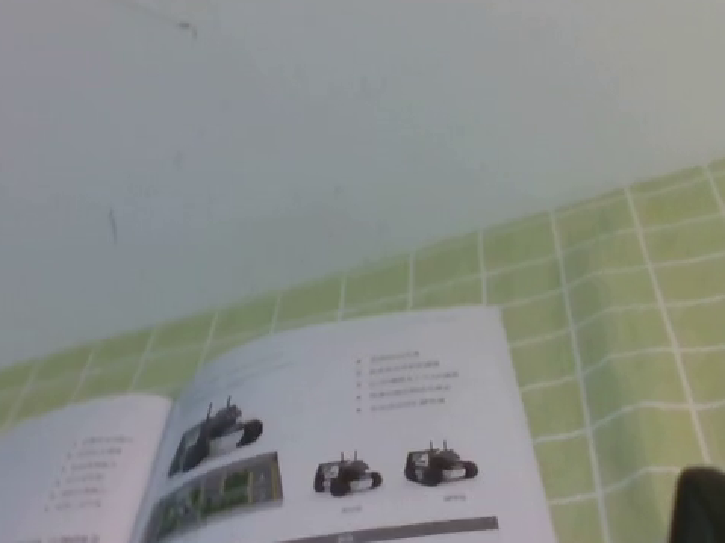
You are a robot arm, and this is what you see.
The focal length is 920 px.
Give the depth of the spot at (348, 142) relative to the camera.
55.6 cm

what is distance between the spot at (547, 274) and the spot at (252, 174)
18.9 cm

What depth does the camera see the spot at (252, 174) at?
56.8 cm

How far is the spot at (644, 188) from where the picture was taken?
56.4 cm

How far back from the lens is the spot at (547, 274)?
52.5 cm

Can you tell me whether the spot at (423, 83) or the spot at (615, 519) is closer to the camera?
the spot at (615, 519)

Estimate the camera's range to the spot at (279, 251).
60.0 cm

